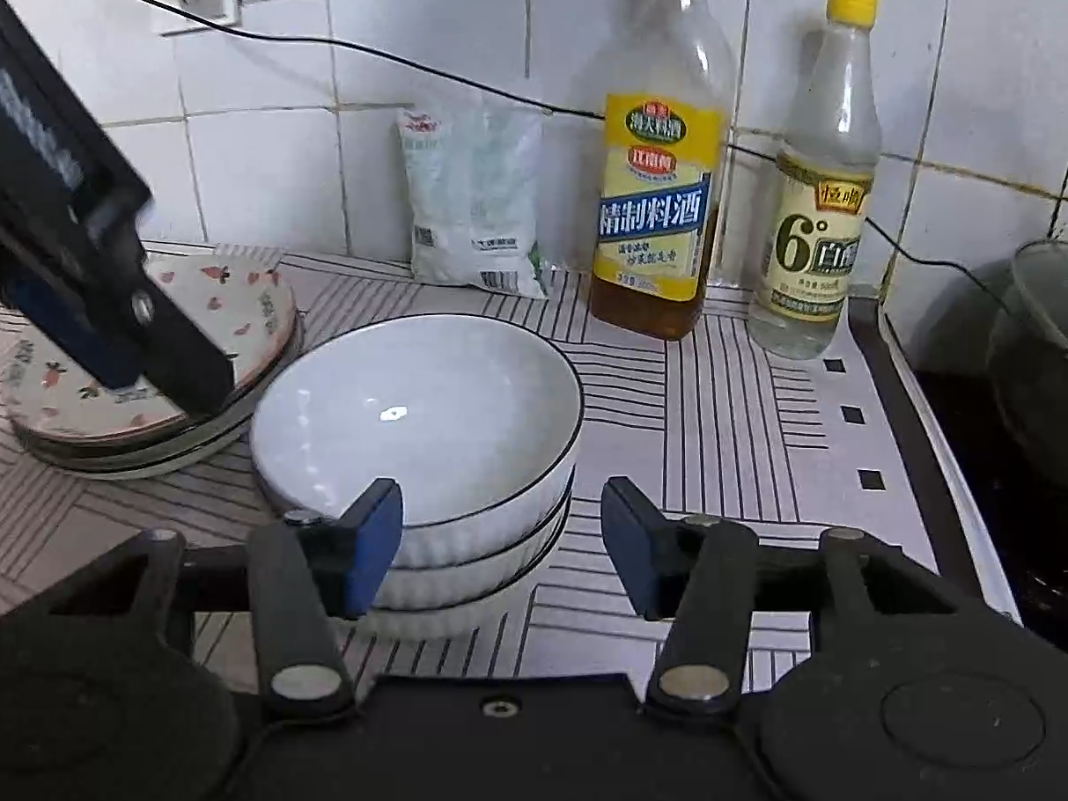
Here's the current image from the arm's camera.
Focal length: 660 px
Prompt: The white bag at (471, 159) is the target. Which way does the yellow-labelled bottle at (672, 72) have to move in the image to reach it, right or left?
Response: left

Prompt: Is the white bag at (471, 159) under 20cm across? True or false?
Response: true

